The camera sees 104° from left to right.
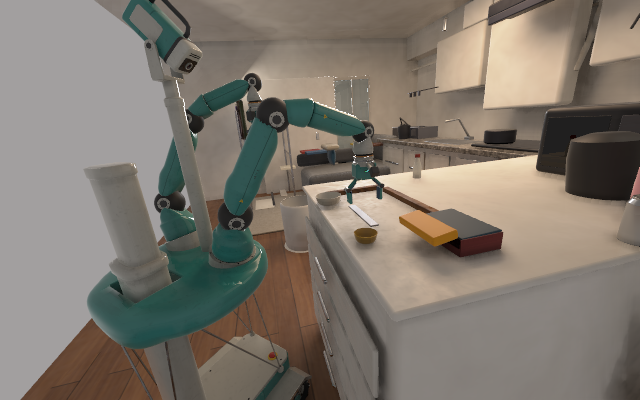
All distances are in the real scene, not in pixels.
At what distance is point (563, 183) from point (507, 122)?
2904 mm

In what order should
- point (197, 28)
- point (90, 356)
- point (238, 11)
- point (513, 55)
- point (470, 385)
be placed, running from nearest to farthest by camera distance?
point (470, 385) < point (90, 356) < point (513, 55) < point (238, 11) < point (197, 28)

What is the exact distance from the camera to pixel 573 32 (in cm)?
225.2

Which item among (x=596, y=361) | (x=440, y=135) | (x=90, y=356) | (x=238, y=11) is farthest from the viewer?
(x=440, y=135)

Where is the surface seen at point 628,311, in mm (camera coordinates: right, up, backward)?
(803, -290, -655)

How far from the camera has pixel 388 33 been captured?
450.2 centimetres

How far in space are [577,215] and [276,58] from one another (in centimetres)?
471.8

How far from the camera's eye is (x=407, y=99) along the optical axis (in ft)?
16.985

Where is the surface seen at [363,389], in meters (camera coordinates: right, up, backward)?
(0.118, -0.515, -0.683)

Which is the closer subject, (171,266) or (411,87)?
(171,266)

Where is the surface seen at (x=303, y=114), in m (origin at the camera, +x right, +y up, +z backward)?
(-0.044, 0.230, -0.676)

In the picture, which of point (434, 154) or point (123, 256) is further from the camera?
point (434, 154)

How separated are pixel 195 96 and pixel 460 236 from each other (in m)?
4.830

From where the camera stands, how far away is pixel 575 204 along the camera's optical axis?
2.817ft

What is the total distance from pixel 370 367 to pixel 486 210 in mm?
644

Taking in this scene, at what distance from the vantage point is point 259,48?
4.333 m

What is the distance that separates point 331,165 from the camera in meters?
4.881

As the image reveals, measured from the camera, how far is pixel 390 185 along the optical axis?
1278 mm

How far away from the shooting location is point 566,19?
226.8cm

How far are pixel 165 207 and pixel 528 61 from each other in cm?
355.0

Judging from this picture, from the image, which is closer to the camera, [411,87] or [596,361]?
[596,361]

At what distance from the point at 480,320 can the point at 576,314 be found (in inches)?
11.34

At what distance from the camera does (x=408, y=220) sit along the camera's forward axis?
0.694 meters
